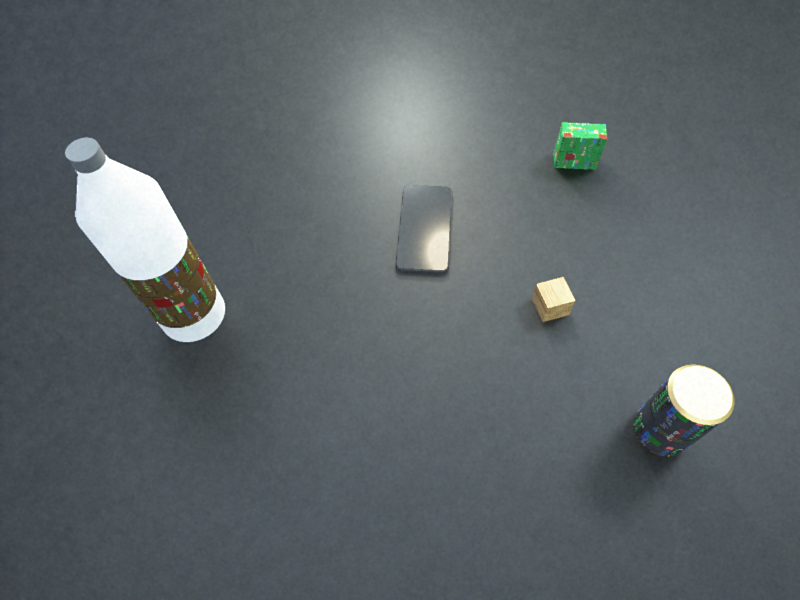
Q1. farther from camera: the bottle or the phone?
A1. the phone

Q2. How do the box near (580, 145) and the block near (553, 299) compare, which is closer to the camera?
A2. the block

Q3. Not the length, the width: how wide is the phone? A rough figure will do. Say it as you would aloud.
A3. seven centimetres

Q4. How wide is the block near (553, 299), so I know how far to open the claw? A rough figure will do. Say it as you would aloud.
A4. five centimetres

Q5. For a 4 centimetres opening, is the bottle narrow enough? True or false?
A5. false

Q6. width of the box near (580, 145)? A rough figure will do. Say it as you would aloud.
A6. seven centimetres

